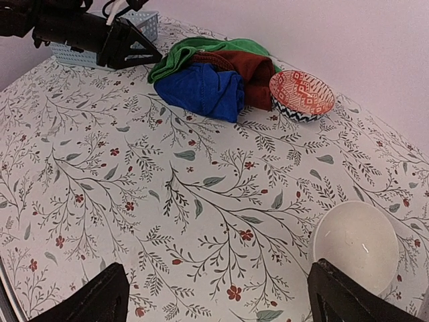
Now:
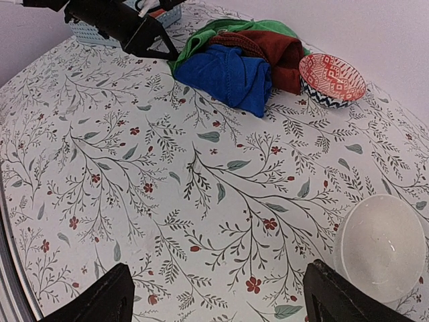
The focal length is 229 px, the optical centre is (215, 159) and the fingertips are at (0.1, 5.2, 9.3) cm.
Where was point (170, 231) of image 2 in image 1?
[152, 246]
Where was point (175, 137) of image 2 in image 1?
[153, 157]
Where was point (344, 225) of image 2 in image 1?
[317, 232]
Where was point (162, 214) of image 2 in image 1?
[144, 230]
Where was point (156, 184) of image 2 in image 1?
[137, 203]
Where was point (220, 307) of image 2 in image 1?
[204, 316]
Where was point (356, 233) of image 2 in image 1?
[330, 238]
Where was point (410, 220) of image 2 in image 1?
[382, 223]
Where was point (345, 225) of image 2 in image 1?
[318, 233]
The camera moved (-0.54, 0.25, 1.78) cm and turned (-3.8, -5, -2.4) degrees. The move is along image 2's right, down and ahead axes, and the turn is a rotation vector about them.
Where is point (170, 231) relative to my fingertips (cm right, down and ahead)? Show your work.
Same point in image 1: (152, 246)
Lens distortion: too large to triangulate
Estimated depth ~ 26.3 cm
Right of the camera ~ -5.5 cm
Down from the camera ~ 8.6 cm
From the fingertips = (right, down, depth) - fingertips = (-5.5, 8.6, 26.3) - (0.1, 5.2, 9.3) = (-5.6, 3.4, 17.0) cm
Between the fingers? no
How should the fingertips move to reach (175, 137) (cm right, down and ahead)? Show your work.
Same point in image 1: (153, 157)
Lens distortion: small
Without the rotation = (153, 157) rotated by (3.8, 5, 2.4) degrees = (174, 140)
Disparity in y = 140 - 137 = 3 px, too small to triangulate
Estimated depth ~ 33.3 cm
Right of the camera = (x - centre x) * depth / focal length = (175 - 215) * 33.3 / 229 = -5.8 cm
Down from the camera = (y - centre y) * depth / focal length = (137 - 159) * 33.3 / 229 = -3.2 cm
From the fingertips = (right, down, depth) - fingertips = (-5.8, -3.2, 33.3) - (0.1, 5.2, 9.3) = (-5.9, -8.4, 24.0) cm
Between the fingers? no
